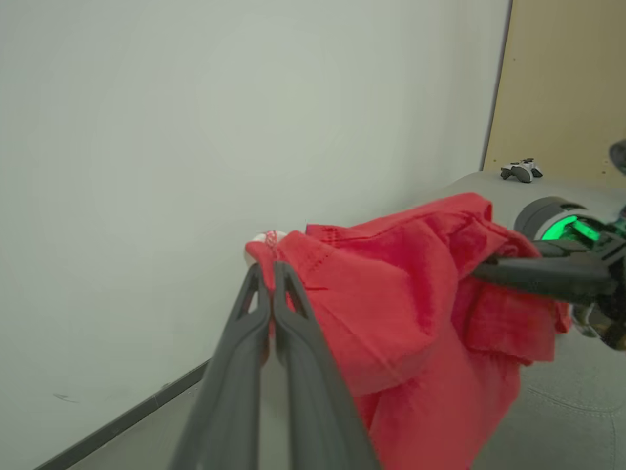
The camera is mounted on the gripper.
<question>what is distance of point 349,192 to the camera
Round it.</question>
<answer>roughly 112 cm</answer>
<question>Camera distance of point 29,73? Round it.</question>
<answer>roughly 44 cm</answer>
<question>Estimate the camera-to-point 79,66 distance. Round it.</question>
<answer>roughly 49 cm</answer>
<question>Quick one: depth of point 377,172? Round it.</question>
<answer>roughly 121 cm</answer>
